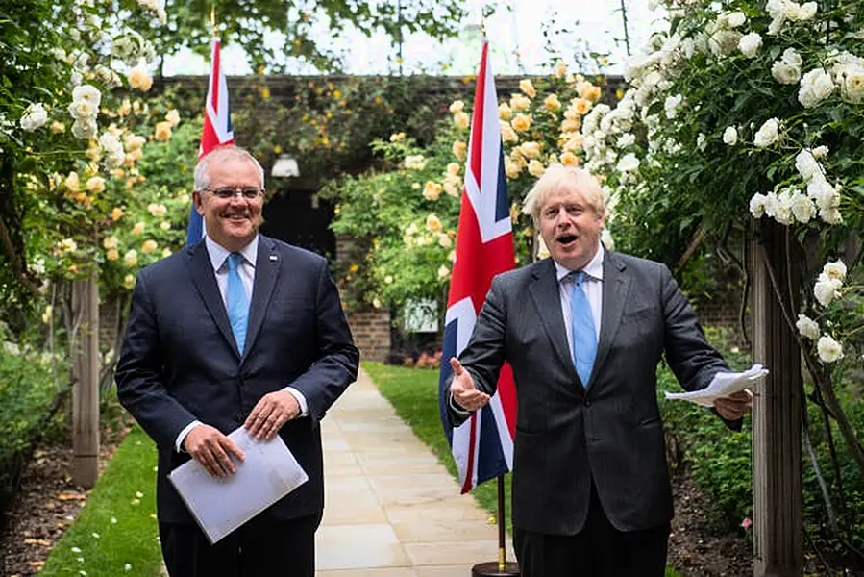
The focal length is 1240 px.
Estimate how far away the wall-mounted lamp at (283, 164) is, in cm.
1512.5
